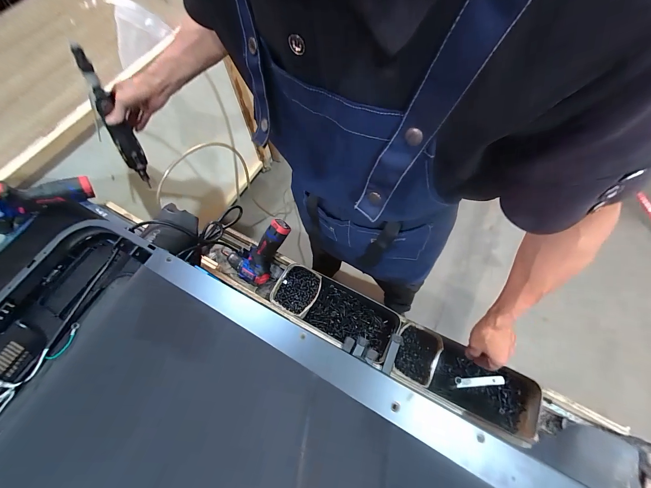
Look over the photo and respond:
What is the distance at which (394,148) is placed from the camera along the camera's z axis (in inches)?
9.39

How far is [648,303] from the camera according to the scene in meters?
1.365

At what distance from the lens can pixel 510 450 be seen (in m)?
0.355

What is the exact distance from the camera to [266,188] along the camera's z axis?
1.647m

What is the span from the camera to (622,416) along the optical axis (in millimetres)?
1160

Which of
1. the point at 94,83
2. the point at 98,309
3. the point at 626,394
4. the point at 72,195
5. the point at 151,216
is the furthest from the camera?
the point at 626,394

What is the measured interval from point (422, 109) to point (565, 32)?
8.0cm

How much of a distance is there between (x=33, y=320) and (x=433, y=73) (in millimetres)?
704

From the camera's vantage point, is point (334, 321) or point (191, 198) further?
point (191, 198)

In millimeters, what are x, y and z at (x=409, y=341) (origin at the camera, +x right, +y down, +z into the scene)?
(203, 237, 688)

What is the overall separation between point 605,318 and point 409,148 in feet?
5.589

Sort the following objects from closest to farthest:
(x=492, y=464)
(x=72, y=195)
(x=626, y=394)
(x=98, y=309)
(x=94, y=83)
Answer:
1. (x=492, y=464)
2. (x=98, y=309)
3. (x=94, y=83)
4. (x=72, y=195)
5. (x=626, y=394)

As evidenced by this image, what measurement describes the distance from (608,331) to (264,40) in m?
1.790

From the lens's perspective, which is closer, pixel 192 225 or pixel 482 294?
pixel 192 225

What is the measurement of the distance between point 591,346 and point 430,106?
1.666 meters

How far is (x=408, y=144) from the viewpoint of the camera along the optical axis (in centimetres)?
22.9

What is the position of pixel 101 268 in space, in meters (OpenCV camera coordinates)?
(-0.397, 0.043, 0.505)

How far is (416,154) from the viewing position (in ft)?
0.754

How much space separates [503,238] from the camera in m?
1.448

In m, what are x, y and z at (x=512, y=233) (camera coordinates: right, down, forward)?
(0.937, -0.055, 1.422)

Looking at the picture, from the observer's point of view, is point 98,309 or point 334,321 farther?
point 334,321

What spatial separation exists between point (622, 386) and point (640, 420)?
0.126 metres

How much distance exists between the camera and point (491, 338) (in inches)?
20.11
